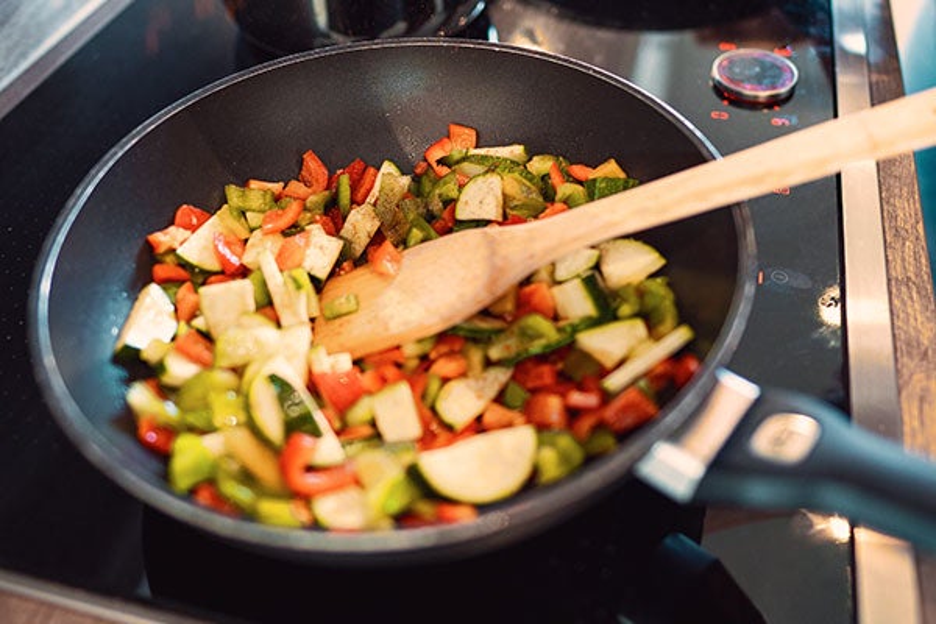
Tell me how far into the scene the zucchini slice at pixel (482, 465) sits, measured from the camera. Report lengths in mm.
458 millimeters.
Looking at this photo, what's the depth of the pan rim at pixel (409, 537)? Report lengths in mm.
407 millimeters.
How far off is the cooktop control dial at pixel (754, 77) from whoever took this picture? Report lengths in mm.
669 millimeters.
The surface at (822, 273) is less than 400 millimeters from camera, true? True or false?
False.
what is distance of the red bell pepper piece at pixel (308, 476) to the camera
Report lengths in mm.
467 millimeters.
